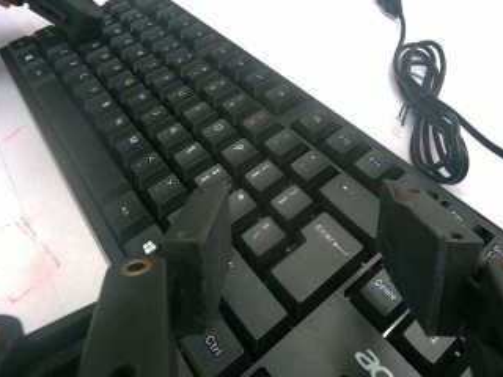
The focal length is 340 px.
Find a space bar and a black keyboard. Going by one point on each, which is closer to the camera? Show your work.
Space bar: pixel (107, 184), depth ≈ 16.0 cm
Black keyboard: pixel (167, 115), depth ≈ 18.2 cm
Comparison: 16.0 < 18.2
Closer: space bar
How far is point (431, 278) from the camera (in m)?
0.072
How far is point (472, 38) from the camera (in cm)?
24.5
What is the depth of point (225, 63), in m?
0.210
